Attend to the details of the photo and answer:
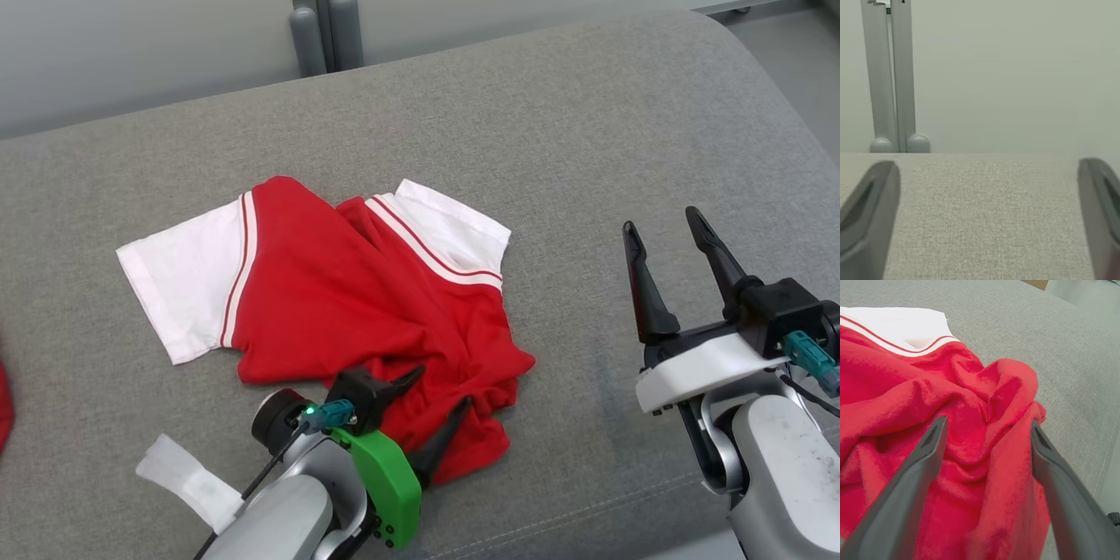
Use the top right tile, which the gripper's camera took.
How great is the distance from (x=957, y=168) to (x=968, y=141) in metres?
0.326

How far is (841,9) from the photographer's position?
0.638 m

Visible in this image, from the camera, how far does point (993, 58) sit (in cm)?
68.3

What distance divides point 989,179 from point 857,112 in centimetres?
37.2

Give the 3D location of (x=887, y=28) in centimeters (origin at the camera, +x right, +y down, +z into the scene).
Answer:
(-13.4, -16.2, 65.8)

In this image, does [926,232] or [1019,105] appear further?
[1019,105]

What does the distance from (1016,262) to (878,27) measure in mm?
455

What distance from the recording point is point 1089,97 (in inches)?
27.86

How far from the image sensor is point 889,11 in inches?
25.43

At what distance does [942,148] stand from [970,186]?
359 mm

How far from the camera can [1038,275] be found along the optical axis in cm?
30.2

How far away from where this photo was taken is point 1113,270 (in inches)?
3.35

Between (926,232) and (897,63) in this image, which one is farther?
(897,63)

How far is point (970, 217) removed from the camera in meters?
0.354

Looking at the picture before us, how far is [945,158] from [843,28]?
323 mm

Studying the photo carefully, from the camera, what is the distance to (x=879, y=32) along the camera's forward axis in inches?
25.83

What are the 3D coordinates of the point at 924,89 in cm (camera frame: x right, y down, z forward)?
(-8.5, -7.9, 70.4)

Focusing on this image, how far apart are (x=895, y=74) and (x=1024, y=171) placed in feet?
1.117

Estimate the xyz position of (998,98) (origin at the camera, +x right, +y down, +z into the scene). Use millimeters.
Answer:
(30, -65, 712)

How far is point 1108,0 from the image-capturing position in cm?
63.6
